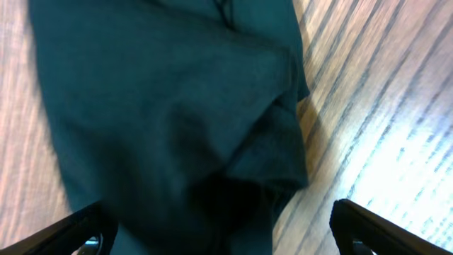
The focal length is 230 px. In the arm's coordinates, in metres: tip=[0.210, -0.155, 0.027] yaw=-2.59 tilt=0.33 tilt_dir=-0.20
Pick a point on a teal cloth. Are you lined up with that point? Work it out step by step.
Teal cloth: at (172, 77)
Spot straight below the gripper: (237, 181)
Gap right in the image ≈ -0.037 m
Gap up in the image ≈ 0.054 m
Image right, in the arm's axes = (cos(yaw), sin(yaw)) = (cos(-2.59), sin(-2.59)) = (-0.852, -0.524)
Image up, in the arm's axes = (-sin(yaw), cos(yaw)) = (0.524, -0.852)
Move = gap right × image right + gap up × image up = -0.037 × (-0.852, -0.524) + 0.054 × (0.524, -0.852) = (0.060, -0.027) m
Goal = tip + move = (0.210, -0.155) + (0.060, -0.027) = (0.270, -0.182) m
Length of the move = √(0.060² + (-0.027)²) = 0.066 m
Lined up (within 0.02 m)? 0.066 ≥ 0.02, so no
